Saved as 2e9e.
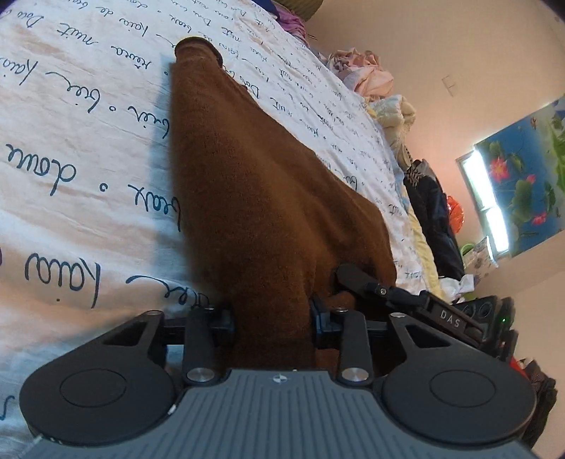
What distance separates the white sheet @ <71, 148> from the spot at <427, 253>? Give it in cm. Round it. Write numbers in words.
seventy-three centimetres
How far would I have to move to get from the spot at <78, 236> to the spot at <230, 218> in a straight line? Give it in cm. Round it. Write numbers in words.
eight centimetres
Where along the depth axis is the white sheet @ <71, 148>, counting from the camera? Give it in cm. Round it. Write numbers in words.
eleven centimetres
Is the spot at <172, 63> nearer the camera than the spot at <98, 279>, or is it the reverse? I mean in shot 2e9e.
the spot at <98, 279>
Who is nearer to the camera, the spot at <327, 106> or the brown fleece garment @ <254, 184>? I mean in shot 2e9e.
the brown fleece garment @ <254, 184>
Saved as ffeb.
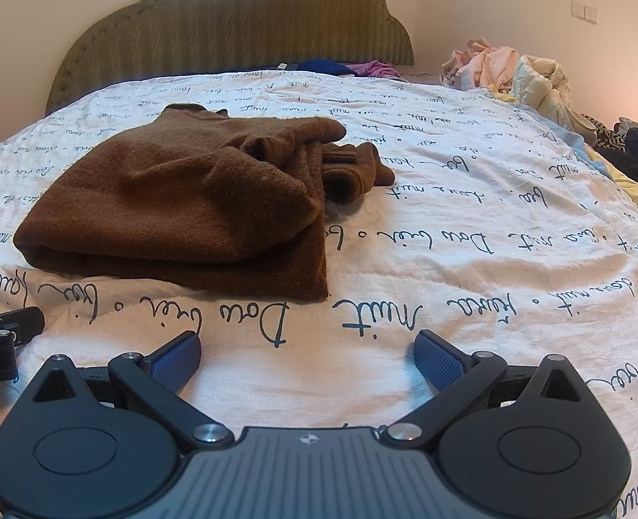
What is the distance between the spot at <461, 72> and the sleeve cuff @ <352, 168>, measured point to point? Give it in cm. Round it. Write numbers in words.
eighty-six centimetres
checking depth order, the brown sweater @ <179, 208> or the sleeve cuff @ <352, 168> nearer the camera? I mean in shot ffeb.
the brown sweater
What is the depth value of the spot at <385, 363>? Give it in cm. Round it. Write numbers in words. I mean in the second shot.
fourteen centimetres
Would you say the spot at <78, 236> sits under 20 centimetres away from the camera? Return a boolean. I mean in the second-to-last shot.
true
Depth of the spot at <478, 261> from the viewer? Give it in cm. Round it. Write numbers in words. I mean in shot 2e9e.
one hundred eighty-nine centimetres
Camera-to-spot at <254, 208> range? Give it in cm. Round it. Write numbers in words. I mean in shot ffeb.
fifteen centimetres
